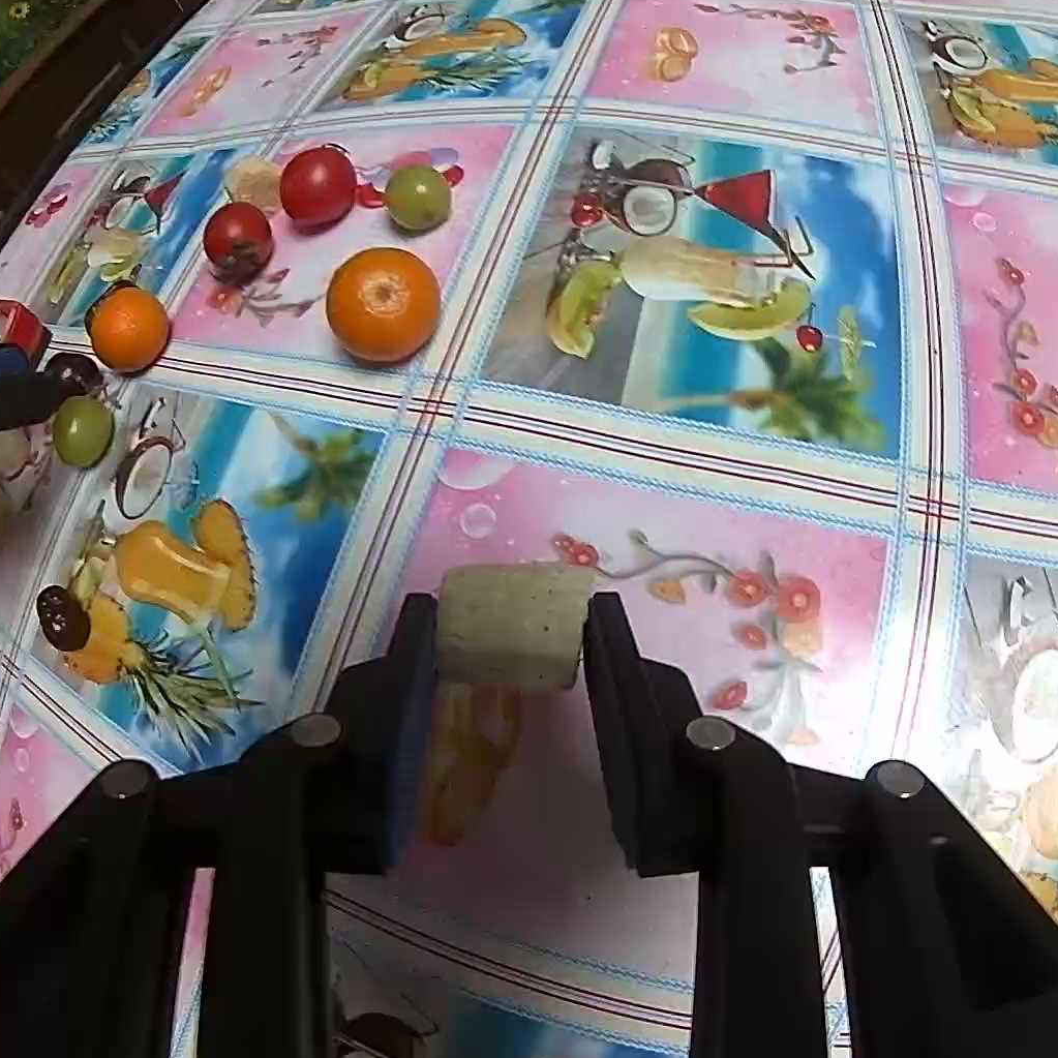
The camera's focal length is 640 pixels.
**Question:** Measured from the camera's view, what's the offset of the green fruit at [83, 430] from the pale beige chunk at [512, 627] in left/right, up/down and forward/back? Roughly is fine.
**Answer:** 16 cm to the left; 4 cm up; 10 cm forward

**Question:** Would the robot find the pale beige chunk narrow enough for its fingers, which open to 5 cm?
**Answer:** yes

